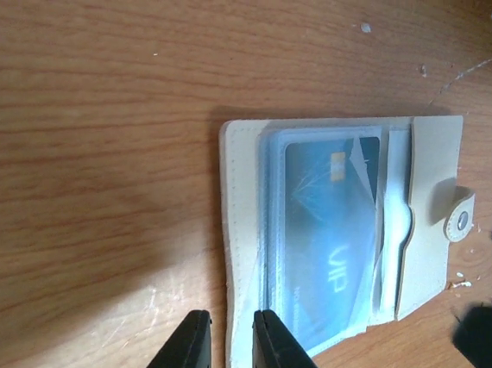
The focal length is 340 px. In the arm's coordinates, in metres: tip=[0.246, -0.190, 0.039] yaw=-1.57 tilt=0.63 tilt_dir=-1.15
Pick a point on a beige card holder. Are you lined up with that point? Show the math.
Beige card holder: at (440, 206)
Spot straight below the gripper: (186, 294)
Offset right in the image: about 0.144 m
Offset up in the image: about 0.019 m
Image right, in the arm's axes = (cos(yaw), sin(yaw)) = (cos(-1.57), sin(-1.57)) = (0.001, -1.000)
Image up, in the arm's axes = (-sin(yaw), cos(yaw)) = (1.000, 0.001)
Move = offset right * image right + offset up * image up = 0.144 * (0.001, -1.000) + 0.019 * (1.000, 0.001) = (0.019, -0.144) m
New position = tip + move = (0.246, -0.190) + (0.019, -0.144) = (0.265, -0.334) m
Length of the move = sqrt(0.019^2 + (-0.144)^2) = 0.145 m
Lined up (within 0.02 m)? 0.145 >= 0.02, so no
